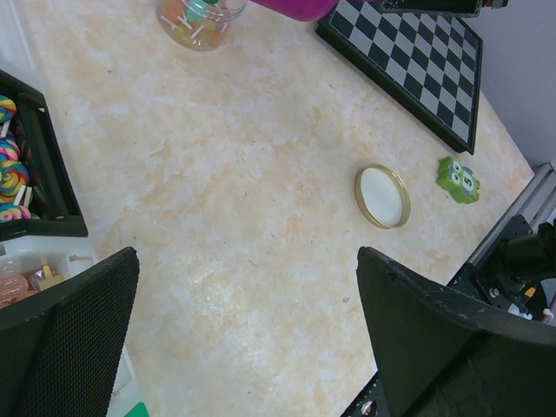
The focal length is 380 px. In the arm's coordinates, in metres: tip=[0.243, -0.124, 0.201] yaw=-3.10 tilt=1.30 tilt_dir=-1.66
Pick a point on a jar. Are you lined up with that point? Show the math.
Jar: at (196, 21)
Going straight down, the gripper lands at: (149, 313)
Offset right in the image ≈ 0.009 m
Offset up in the image ≈ 0.292 m
Image right, in the arm's axes = (cos(yaw), sin(yaw)) = (cos(-3.10), sin(-3.10)) = (-0.999, -0.042)
Image up, in the arm's axes = (-sin(yaw), cos(yaw)) = (0.042, -0.999)
Move = offset right × image right + offset up × image up = 0.009 × (-0.999, -0.042) + 0.292 × (0.042, -0.999) = (0.003, -0.292) m
Target = tip + move = (0.243, -0.124) + (0.003, -0.292) = (0.246, -0.416) m
Distance to move = √(0.003² + (-0.292)²) = 0.292 m
Lined up (within 0.02 m)? 0.292 ≥ 0.02, so no
